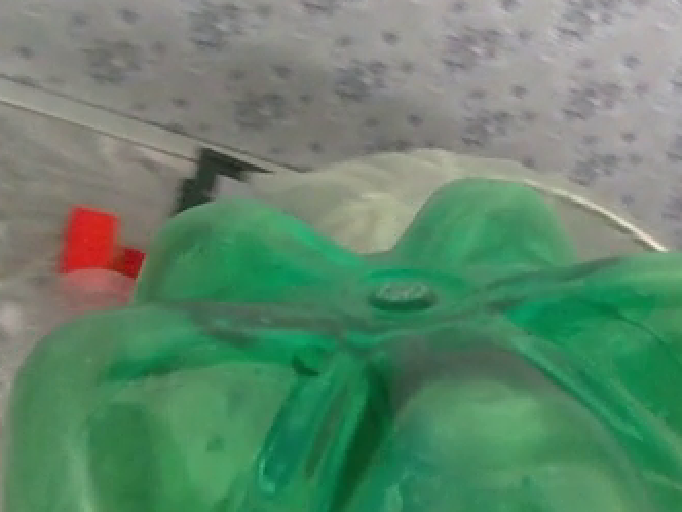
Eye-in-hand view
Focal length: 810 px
1. What's the distance from my viewpoint to the spot at x=309, y=120?
65.9 cm
2. If I drew a straight line from the spot at x=52, y=155 to the spot at x=535, y=128, how long would it be?
37.7 cm
3. how far away is the spot at x=235, y=128 from the camera in this shot
66.7 cm
